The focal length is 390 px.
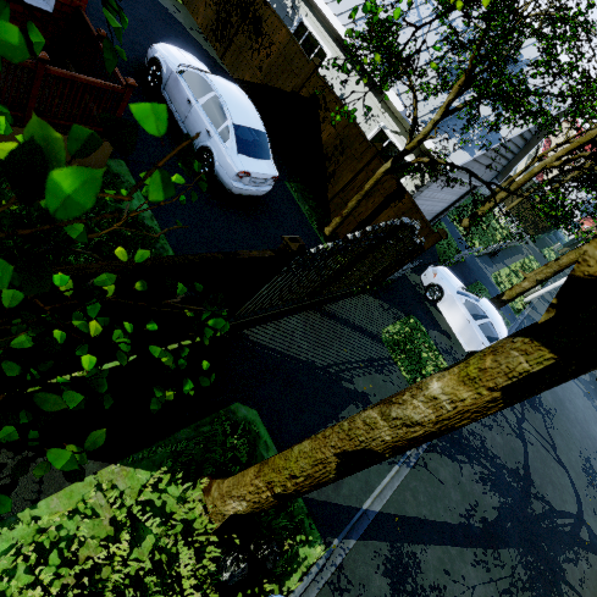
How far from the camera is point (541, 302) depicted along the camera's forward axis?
30.3m

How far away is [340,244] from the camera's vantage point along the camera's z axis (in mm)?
6907

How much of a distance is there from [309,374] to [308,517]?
277 cm

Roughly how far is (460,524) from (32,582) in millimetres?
8706

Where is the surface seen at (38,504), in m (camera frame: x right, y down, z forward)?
(-2.84, 2.26, 3.88)

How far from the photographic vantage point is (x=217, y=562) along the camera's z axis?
469 centimetres

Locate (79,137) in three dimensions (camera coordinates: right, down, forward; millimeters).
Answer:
(-289, -211, 504)

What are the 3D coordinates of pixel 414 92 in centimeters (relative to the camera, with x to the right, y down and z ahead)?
(279, -503, 1028)

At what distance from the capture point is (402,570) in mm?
7036

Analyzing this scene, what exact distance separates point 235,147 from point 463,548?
10.1 m

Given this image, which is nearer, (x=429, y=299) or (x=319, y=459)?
(x=319, y=459)

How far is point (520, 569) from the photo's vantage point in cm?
957

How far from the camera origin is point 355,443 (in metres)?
3.67

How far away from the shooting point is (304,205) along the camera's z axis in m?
12.2

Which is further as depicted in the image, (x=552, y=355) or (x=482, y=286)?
(x=482, y=286)

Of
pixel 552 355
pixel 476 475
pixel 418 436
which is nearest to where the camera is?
pixel 552 355

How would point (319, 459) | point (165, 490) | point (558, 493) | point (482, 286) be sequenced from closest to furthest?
point (319, 459) < point (165, 490) < point (558, 493) < point (482, 286)

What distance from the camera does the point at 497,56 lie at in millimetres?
7818

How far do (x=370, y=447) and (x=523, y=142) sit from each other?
14840mm

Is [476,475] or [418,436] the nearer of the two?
[418,436]

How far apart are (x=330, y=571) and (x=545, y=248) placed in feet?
174

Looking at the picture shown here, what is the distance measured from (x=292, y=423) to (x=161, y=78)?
28.2ft

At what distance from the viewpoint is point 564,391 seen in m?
21.0
